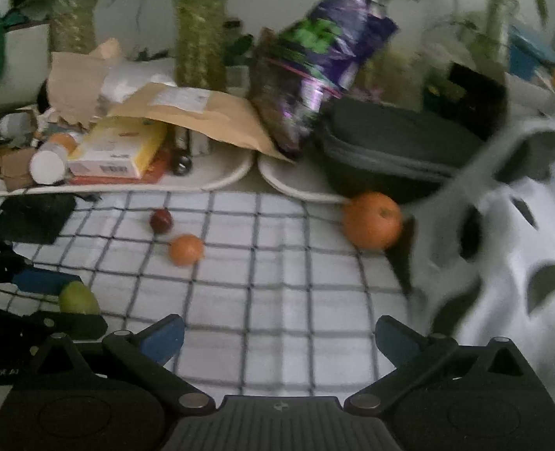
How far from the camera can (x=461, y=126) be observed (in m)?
0.31

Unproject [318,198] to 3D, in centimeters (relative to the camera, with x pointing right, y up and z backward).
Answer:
(3.9, 2.6, -27.4)

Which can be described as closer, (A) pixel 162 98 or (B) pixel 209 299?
(B) pixel 209 299

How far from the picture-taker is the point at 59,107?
0.27m

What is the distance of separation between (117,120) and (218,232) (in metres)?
0.23

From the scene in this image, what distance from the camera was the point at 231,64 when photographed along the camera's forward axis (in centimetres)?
59.4

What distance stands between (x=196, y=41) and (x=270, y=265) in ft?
1.00

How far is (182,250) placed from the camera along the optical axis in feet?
0.72

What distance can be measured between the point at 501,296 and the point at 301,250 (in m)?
0.16

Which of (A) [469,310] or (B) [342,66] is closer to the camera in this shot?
(A) [469,310]

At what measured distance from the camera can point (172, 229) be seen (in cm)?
25.5

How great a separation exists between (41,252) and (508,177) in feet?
1.40

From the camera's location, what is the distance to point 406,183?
23.8 centimetres

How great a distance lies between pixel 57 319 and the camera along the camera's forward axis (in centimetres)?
11.9

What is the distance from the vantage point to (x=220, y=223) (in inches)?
10.35

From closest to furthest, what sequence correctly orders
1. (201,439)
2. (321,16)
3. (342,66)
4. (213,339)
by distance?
(201,439) → (213,339) → (321,16) → (342,66)

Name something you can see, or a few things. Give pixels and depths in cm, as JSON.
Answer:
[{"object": "purple bag", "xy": [316, 61], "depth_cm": 26.5}]

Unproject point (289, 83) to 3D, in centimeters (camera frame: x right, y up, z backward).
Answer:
(1.3, 15.0, -28.2)
